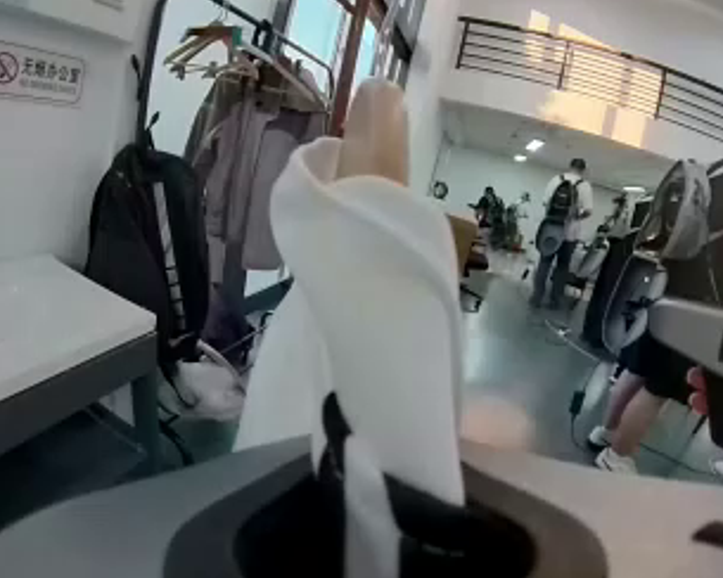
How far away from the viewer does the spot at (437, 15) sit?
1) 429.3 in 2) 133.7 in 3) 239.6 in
2
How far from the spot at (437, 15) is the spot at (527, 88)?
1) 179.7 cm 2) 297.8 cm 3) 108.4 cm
1
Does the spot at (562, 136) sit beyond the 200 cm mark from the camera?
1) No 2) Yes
2
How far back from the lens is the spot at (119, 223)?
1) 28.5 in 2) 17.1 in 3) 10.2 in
1
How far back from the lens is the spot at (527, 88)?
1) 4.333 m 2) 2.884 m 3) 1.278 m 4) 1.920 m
1
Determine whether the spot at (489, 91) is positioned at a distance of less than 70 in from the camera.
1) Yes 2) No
2
